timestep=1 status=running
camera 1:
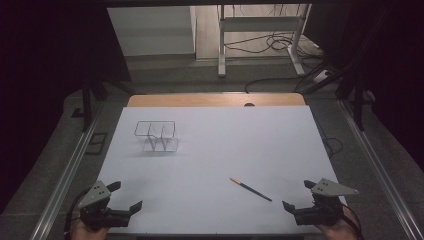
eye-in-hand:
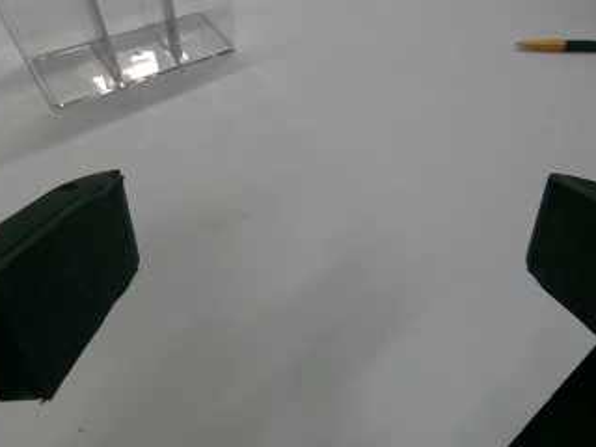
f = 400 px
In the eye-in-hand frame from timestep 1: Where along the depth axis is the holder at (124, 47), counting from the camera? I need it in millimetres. Somewhere near 238 millimetres.
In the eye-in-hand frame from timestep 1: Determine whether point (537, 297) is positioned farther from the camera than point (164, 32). no
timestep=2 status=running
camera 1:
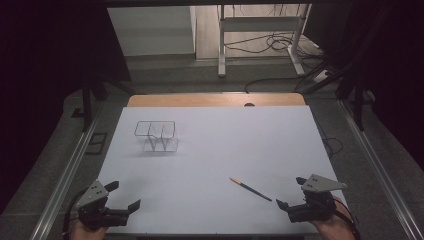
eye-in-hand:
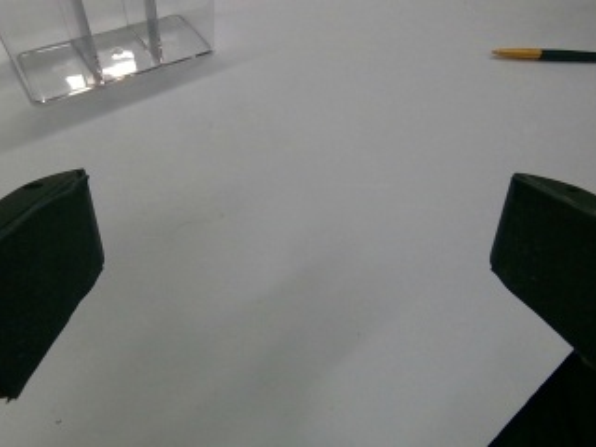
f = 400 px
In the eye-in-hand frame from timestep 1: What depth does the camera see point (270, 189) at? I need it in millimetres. Roughly 219 millimetres from the viewpoint.
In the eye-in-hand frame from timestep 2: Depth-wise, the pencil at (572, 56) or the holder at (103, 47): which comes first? That's the holder.
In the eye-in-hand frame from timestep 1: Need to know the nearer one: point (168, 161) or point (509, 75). Pretty sure it's point (168, 161).
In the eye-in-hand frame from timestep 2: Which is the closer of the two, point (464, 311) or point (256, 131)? Point (464, 311) is in front.
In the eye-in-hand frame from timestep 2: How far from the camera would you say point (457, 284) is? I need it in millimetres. The depth is 202 millimetres.
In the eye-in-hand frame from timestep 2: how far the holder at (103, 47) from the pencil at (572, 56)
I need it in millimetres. Somewhere around 353 millimetres.
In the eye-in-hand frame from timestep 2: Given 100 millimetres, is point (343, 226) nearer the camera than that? no
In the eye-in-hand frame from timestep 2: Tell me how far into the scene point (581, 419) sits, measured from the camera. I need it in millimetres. Around 173 millimetres.
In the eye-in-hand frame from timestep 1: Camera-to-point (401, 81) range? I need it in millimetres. 280 millimetres.
